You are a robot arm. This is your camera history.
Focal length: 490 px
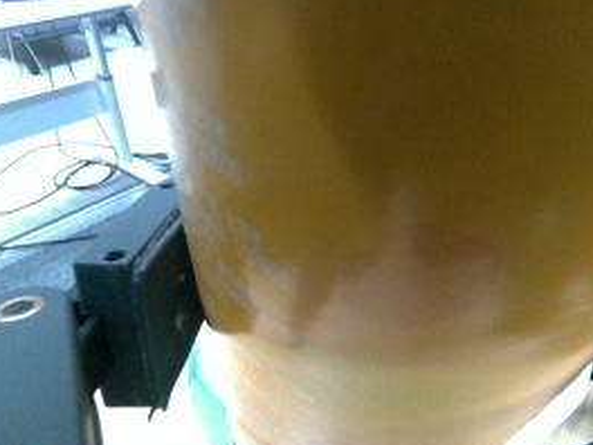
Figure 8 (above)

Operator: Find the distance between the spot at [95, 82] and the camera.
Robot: approx. 1.96 meters
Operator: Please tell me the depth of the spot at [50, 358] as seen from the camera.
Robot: approx. 0.06 meters
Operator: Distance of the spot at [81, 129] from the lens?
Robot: approx. 2.42 meters
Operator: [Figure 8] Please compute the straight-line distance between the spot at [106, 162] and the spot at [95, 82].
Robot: approx. 0.36 meters
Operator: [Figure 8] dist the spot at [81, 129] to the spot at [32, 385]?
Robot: approx. 2.60 meters
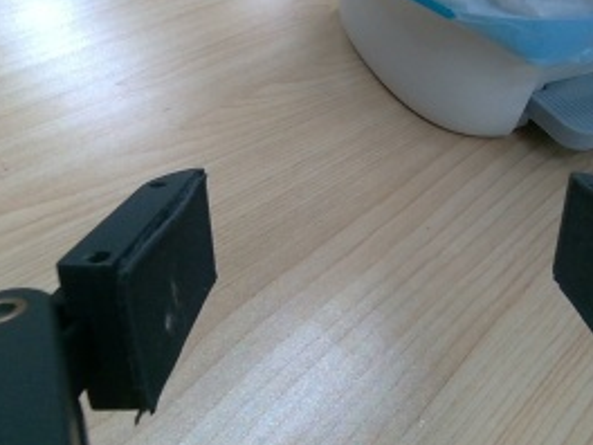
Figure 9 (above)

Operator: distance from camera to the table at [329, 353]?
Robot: approx. 0.18 meters
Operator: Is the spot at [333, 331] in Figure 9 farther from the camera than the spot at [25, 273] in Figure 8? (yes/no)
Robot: no
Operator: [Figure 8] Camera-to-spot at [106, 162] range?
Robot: approx. 2.18 meters
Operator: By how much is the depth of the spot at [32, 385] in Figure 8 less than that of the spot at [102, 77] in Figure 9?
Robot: 0.23 meters
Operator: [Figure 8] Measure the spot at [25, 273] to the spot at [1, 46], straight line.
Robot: approx. 2.04 meters
